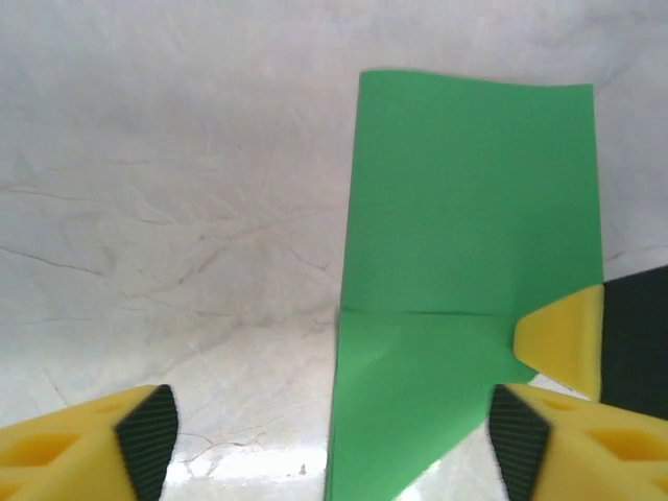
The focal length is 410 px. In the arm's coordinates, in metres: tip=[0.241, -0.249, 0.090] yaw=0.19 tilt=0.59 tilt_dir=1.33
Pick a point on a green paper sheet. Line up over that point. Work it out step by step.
Green paper sheet: at (474, 219)
Spot straight below the gripper: (279, 354)
Offset right in the image ≈ 0.089 m
Offset up in the image ≈ 0.056 m
Image right, in the arm's axes = (cos(yaw), sin(yaw)) = (cos(0.19), sin(0.19)) = (0.982, 0.189)
Image up, in the arm's axes = (-sin(yaw), cos(yaw)) = (-0.189, 0.982)
Move = offset right · image right + offset up · image up = 0.089 · (0.982, 0.189) + 0.056 · (-0.189, 0.982) = (0.077, 0.072) m
New position = tip + move = (0.241, -0.249) + (0.077, 0.072) = (0.318, -0.177) m
Length of the move = √(0.077² + 0.072²) = 0.105 m
Already lined up (within 0.02 m)? 0.105 ≥ 0.02, so no
